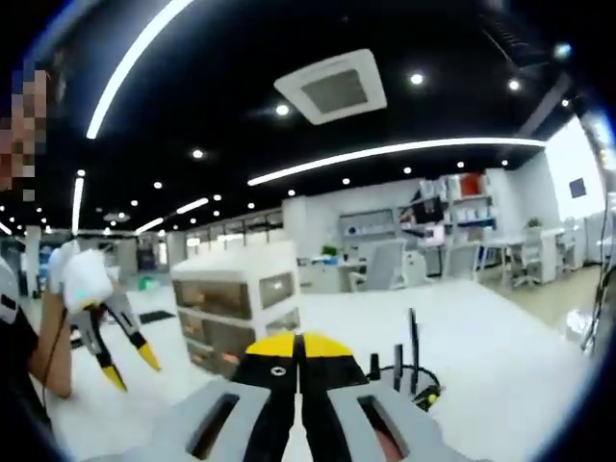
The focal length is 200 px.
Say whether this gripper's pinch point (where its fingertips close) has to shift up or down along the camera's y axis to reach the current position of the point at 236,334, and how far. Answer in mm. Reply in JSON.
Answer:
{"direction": "down", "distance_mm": 96}

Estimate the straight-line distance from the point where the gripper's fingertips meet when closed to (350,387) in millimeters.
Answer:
67

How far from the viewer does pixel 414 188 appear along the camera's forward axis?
4525 millimetres

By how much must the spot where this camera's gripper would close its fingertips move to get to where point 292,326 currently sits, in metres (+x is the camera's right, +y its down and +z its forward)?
(-0.031, 0.116, 0.242)

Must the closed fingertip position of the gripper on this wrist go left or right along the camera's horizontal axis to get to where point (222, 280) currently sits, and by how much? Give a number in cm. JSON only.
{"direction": "left", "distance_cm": 13.3}

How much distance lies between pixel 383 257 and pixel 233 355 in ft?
5.26

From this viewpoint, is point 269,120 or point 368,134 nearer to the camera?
point 269,120

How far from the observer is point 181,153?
274.8 centimetres

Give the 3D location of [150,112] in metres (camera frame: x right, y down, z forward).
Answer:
(-1.844, -1.539, 1.600)

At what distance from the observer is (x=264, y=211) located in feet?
18.52

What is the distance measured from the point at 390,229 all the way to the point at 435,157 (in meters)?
2.13

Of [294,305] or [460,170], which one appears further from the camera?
[460,170]

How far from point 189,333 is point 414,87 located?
2963 millimetres

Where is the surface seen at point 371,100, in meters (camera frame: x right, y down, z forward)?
(0.740, -1.485, 1.739)

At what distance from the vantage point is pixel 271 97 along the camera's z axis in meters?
1.94

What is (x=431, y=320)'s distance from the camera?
1.514 feet

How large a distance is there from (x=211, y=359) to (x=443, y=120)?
12.545 feet

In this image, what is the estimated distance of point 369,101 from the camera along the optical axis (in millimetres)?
1762

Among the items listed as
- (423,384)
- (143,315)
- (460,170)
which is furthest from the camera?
(460,170)

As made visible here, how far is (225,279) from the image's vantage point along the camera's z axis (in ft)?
0.95

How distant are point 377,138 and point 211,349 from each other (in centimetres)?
363.6

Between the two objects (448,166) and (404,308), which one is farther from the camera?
(448,166)

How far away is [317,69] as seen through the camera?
4.338ft

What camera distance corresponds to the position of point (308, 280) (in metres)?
2.94

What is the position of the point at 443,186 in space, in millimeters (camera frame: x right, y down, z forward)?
(3319, -1232, 3861)

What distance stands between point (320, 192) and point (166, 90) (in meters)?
4.60

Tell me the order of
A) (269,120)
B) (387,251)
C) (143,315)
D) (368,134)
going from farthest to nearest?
(368,134), (269,120), (387,251), (143,315)
